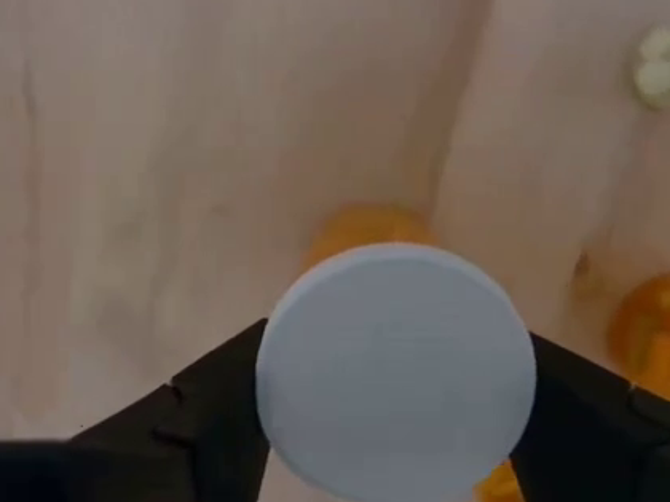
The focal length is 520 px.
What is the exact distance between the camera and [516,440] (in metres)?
0.082

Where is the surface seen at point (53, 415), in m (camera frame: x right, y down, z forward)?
(-0.085, 0.050, 0.156)

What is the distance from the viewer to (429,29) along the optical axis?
13.2cm

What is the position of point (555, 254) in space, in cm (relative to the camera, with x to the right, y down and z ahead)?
(6.4, 0.1, 14.9)

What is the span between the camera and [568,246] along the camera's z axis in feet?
0.487

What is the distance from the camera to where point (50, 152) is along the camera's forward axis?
136 millimetres

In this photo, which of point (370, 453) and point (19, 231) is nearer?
point (370, 453)

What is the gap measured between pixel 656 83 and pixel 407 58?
2.55 inches

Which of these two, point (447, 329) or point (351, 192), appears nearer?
point (447, 329)

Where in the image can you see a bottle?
[398, 373]

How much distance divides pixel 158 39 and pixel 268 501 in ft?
0.466

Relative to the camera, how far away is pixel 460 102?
0.137 metres

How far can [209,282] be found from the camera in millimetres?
147

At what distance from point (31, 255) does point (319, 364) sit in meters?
0.104

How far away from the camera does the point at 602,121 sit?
140mm

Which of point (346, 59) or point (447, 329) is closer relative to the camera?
point (447, 329)

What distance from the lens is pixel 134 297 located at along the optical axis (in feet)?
0.483

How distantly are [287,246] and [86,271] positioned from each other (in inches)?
2.23
